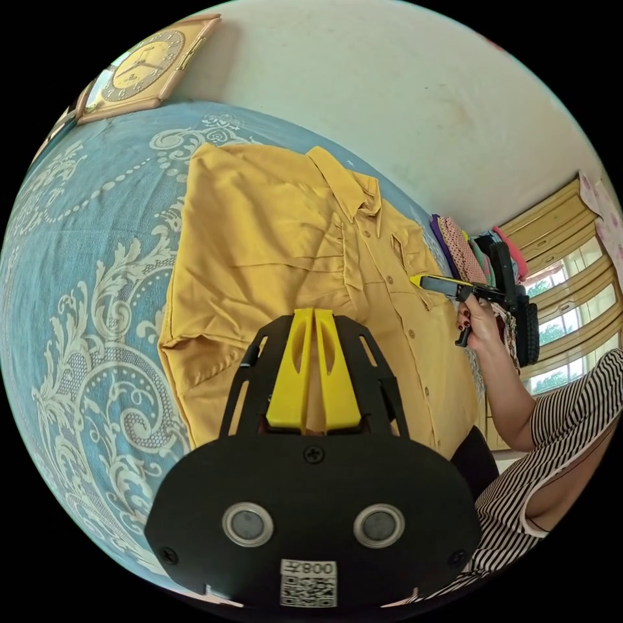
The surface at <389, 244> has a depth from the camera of 48.5 cm.
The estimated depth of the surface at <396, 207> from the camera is 68.1 cm.
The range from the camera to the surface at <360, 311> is 32.6 cm.
